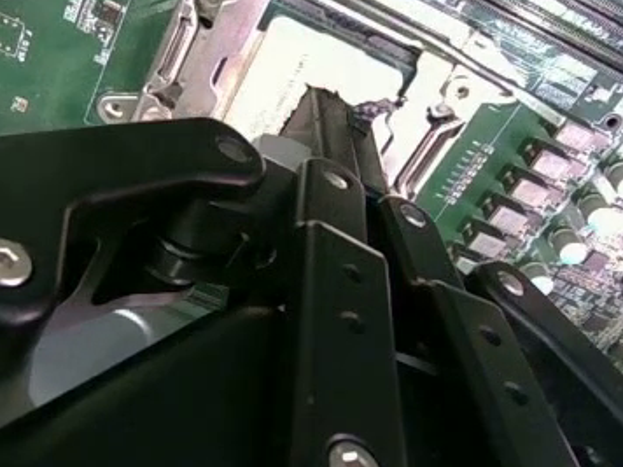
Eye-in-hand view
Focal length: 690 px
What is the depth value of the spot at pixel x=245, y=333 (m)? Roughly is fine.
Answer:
About 0.09 meters.
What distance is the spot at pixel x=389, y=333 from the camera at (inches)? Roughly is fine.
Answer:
3 inches, roughly.
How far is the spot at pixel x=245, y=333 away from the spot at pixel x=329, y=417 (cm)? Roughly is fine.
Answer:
Around 2 centimeters.
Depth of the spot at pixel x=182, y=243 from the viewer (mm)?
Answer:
I'd estimate 107 millimeters.
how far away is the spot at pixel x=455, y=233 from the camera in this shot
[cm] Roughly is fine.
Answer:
That's 22 centimeters.
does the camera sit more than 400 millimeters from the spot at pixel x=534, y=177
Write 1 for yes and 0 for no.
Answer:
0
